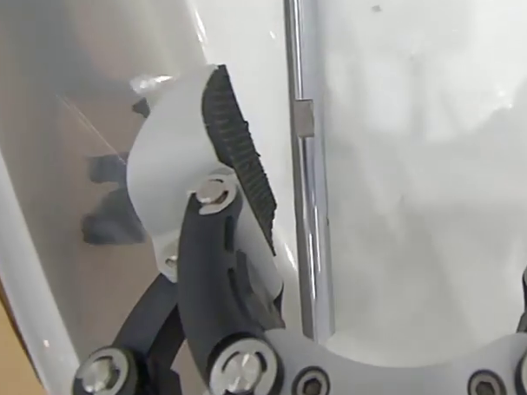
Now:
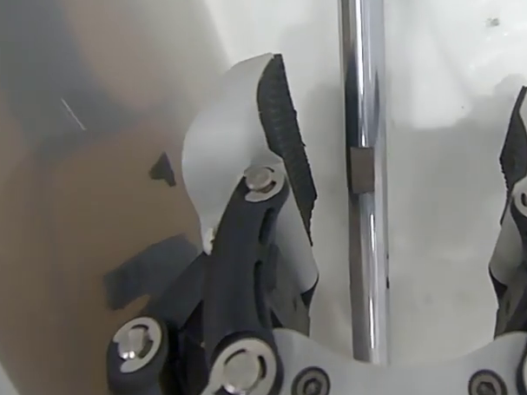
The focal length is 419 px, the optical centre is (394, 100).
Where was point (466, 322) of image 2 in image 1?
[392, 258]
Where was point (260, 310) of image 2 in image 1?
on the gripper
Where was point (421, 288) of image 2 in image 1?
[353, 228]
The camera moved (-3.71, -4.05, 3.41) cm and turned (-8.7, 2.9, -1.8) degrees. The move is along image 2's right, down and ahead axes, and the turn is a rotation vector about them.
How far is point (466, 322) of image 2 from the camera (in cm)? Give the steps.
Match in image 1: (392, 258)
Lens distortion: small
Corrected for the turn = (392, 258) rotated by (8.7, -2.9, 1.8) degrees = (367, 189)
Parallax in y = 189 - 322 = -133 px
Pixels from centre = 189 - 100 = 89 px
Depth = (focal length × move down - pixels from centre × move ahead) / parallax = (419 × (-4.05) - 89 × 3.41) / (-133) = (-1696.95 - 303.49) / (-133) = -2000.44 / (-133) = 15.0 cm
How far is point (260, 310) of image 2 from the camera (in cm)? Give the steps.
Match in image 1: it moves with the camera, so can't triangulate
Depth ≈ 6.8 cm
